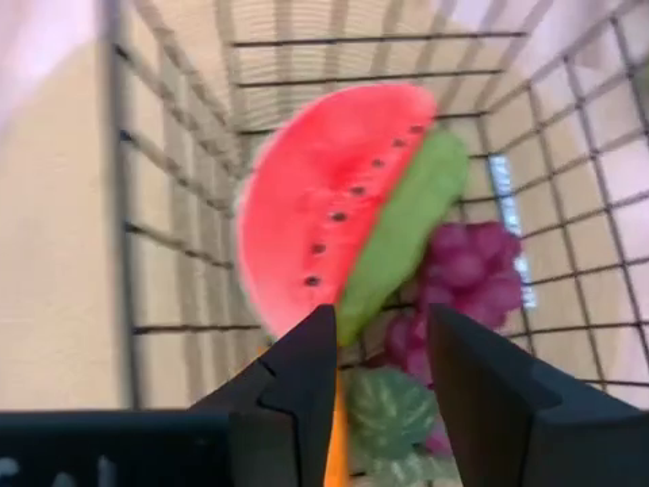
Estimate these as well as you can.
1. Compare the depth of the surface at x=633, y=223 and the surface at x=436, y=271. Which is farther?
the surface at x=633, y=223
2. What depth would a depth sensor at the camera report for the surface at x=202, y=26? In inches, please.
10.9 inches
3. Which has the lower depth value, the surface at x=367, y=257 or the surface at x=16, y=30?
the surface at x=367, y=257
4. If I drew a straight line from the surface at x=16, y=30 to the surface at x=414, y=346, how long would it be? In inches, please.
11.3 inches
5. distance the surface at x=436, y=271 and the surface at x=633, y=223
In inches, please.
6.6 inches
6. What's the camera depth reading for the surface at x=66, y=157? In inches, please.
9.8 inches
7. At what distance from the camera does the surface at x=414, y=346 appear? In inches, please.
8.0 inches
